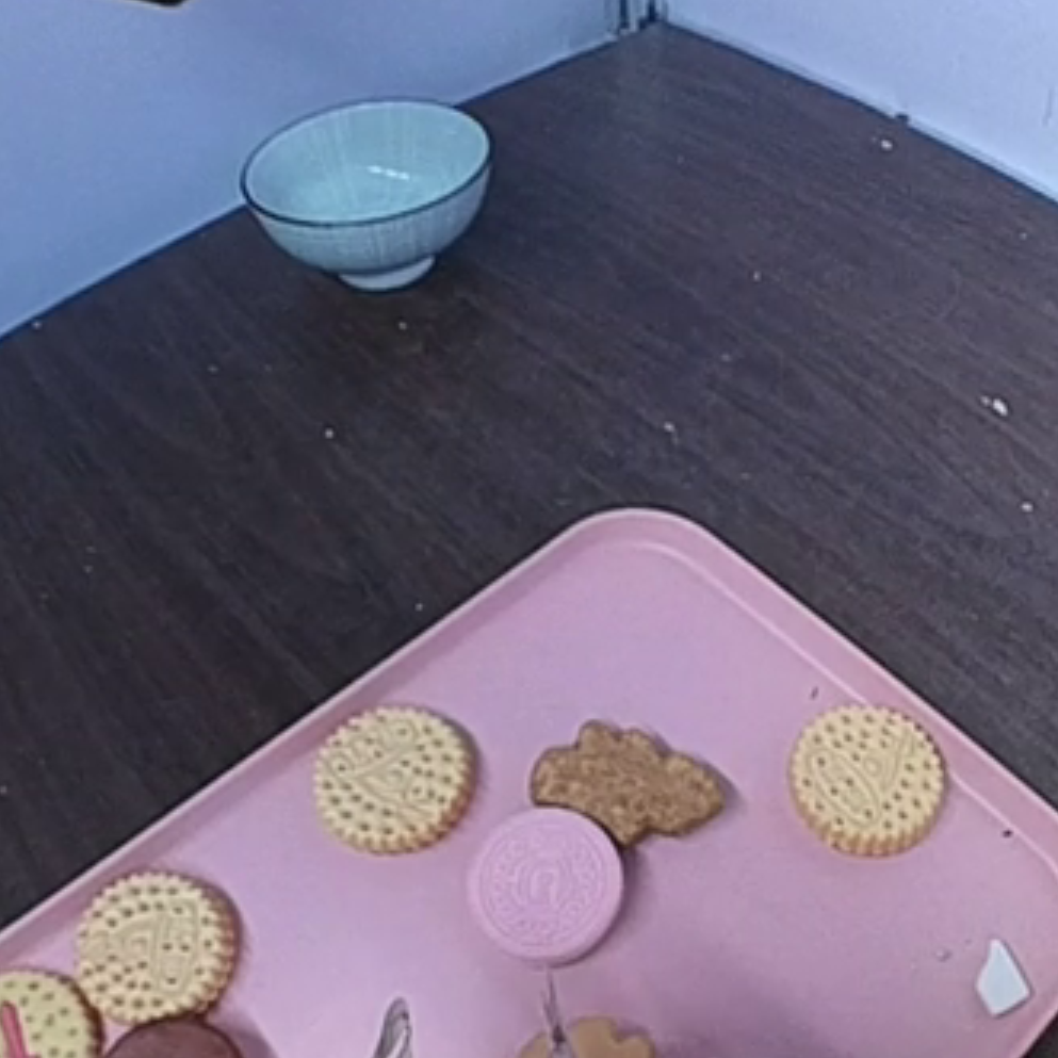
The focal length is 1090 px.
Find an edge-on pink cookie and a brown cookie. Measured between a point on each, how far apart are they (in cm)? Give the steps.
Edge-on pink cookie: pixel (544, 877), depth ≈ 29.3 cm
Brown cookie: pixel (624, 781), depth ≈ 30.8 cm
Difference in the image plane ≈ 3.5 cm
Depth difference = 30.8 - 29.3 = 1.5 cm
Distance = sqrt(difference in the image plane^2 + depth difference^2) = sqrt(3.5^2 + 1.5^2) = 3.8 cm
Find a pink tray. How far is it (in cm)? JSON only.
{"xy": [759, 950], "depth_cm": 28.0}
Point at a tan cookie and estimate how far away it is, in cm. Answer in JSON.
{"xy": [20, 1030], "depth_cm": 28.5}
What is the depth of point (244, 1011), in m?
0.289
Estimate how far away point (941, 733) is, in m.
0.303
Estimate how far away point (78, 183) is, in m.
0.553
